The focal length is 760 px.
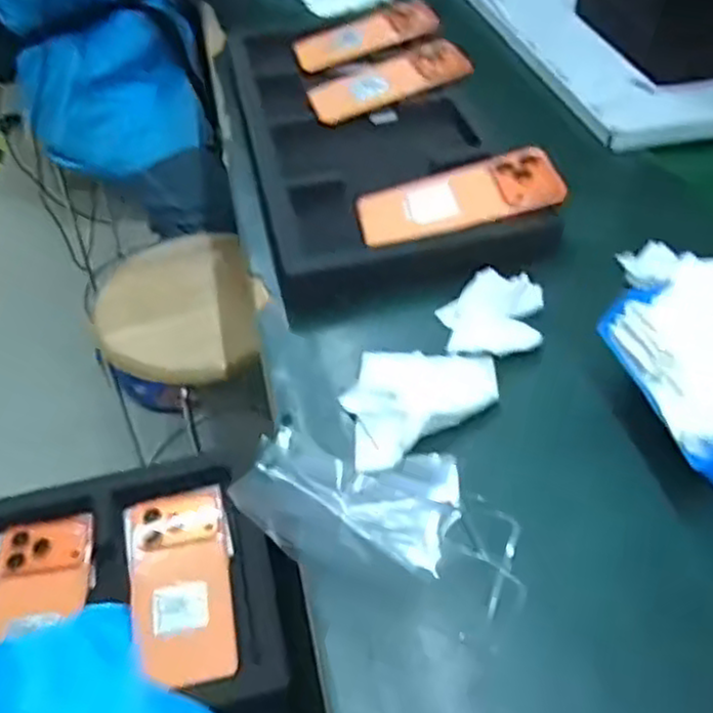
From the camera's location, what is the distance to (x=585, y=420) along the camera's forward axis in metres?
0.493

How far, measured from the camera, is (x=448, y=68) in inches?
29.55

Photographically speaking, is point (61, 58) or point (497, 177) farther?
point (61, 58)

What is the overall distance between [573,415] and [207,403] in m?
1.012

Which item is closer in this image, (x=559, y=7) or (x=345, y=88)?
(x=345, y=88)

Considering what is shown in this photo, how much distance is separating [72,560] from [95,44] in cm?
86.9

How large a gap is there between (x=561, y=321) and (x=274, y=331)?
21.3 centimetres

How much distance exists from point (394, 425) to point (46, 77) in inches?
38.38

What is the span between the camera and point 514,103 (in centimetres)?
71.3

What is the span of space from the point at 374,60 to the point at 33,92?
63.5 centimetres

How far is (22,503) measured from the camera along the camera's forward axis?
0.642 m

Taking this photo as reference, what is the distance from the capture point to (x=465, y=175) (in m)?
0.627

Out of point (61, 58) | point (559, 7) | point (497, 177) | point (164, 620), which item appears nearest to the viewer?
point (164, 620)

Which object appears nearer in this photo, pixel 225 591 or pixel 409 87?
pixel 225 591

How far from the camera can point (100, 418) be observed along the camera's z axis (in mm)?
2215

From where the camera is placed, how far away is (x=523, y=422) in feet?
1.639

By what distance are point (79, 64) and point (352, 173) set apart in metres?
0.717

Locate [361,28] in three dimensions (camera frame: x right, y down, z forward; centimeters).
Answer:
(0.5, -36.9, 84.9)

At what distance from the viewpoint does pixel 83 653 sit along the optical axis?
0.281 meters

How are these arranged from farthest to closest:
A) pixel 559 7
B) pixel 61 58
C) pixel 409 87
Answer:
pixel 61 58 > pixel 559 7 > pixel 409 87

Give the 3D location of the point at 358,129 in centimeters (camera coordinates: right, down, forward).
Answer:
(0.2, -22.2, 74.0)

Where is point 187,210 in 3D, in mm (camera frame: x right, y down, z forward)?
(-283, -245, 1269)

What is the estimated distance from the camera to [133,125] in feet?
3.998
